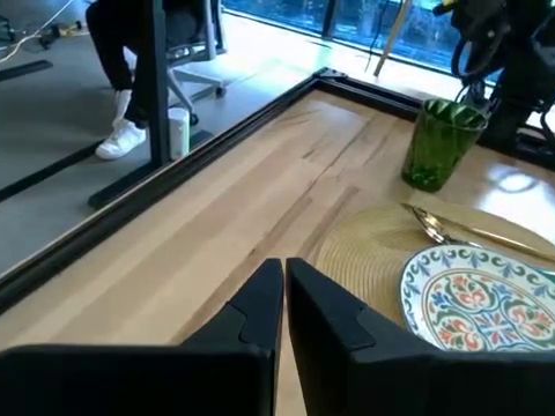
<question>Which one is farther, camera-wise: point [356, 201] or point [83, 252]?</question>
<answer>Point [356, 201]</answer>
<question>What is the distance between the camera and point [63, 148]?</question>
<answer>About 168.9 cm</answer>
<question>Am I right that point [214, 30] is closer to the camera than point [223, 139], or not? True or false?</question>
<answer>False</answer>
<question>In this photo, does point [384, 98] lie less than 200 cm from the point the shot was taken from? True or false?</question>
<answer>True</answer>
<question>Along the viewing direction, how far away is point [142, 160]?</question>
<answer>About 170.3 cm</answer>
